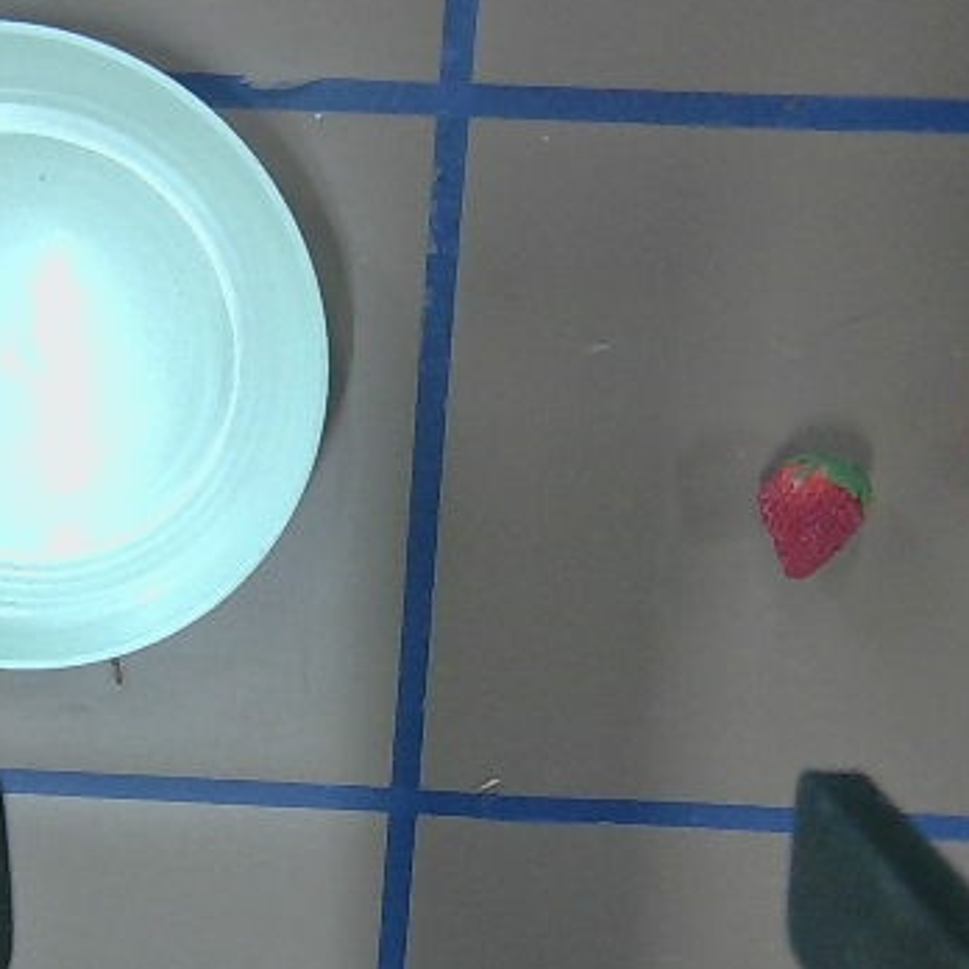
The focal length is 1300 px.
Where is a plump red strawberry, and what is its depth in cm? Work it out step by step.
Location: (817, 494)
Edge pixels: (774, 542), (850, 466)
Apparent span = √((850 - 774)² + (542 - 466)²) = 107 px
True span ≈ 3.4 cm
Distance from the camera = focal length × true span / apparent span = 1300 × 3.4 / 107 = 41.3 cm
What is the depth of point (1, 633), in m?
0.424
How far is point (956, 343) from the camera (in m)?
0.406
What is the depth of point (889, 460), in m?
0.417
